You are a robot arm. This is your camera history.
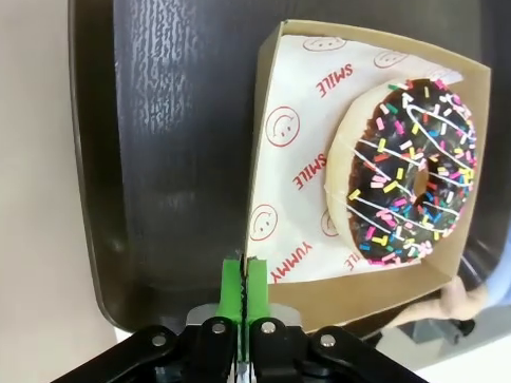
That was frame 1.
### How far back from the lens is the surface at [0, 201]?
402 millimetres

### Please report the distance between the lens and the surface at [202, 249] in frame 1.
459 millimetres

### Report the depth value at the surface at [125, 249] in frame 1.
431 millimetres

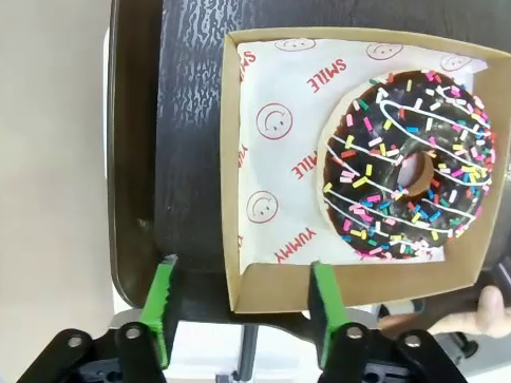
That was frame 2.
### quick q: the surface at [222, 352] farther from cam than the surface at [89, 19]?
Yes

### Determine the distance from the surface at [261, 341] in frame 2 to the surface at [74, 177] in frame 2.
322 millimetres

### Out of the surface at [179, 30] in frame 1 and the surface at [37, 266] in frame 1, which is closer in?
The surface at [179, 30] in frame 1

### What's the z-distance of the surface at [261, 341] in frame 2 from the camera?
495 millimetres

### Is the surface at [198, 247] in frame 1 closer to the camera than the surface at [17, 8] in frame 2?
No

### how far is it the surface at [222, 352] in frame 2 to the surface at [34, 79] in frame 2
426 millimetres

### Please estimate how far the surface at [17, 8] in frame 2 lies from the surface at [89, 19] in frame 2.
92 millimetres

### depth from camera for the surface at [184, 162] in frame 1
419 millimetres

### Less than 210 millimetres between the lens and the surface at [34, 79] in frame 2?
No

